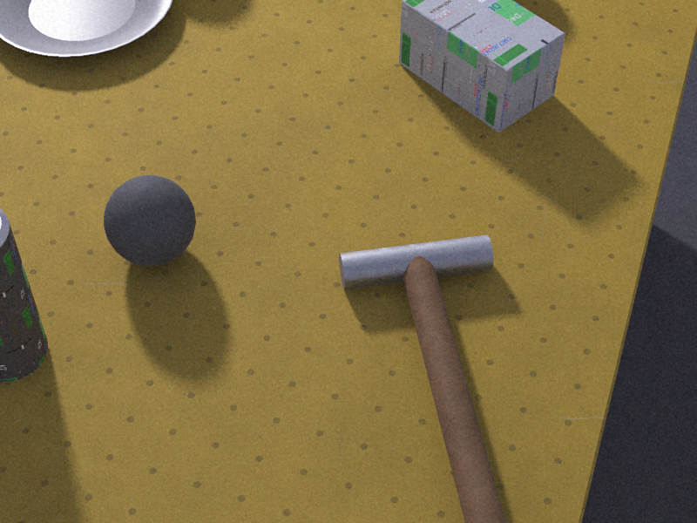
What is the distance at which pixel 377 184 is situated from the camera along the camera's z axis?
93.8 centimetres

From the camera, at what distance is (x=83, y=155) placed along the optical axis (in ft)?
3.142

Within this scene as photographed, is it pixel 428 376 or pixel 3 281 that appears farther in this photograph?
pixel 428 376

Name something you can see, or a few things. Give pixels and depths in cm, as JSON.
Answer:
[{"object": "ball", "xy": [149, 220], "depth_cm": 83.4}, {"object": "hammer", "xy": [439, 351], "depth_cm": 80.2}]

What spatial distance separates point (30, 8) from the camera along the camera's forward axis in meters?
1.073

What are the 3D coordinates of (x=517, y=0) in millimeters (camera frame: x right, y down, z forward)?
(156, -240, 1089)

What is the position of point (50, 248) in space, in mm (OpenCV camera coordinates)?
(-225, -10, 894)

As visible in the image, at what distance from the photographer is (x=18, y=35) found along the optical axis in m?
1.034

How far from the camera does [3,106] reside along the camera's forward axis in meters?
0.995

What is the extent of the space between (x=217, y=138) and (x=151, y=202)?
15.0 cm

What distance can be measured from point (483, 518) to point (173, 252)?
29.5 centimetres

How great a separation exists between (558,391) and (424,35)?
1.096 ft

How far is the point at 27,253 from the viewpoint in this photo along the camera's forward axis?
0.891m

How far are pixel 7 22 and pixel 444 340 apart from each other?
1.678ft

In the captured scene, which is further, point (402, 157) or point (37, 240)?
point (402, 157)

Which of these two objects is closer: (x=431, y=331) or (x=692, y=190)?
(x=431, y=331)

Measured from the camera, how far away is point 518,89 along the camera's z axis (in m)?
0.954

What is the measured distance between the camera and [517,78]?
942 mm
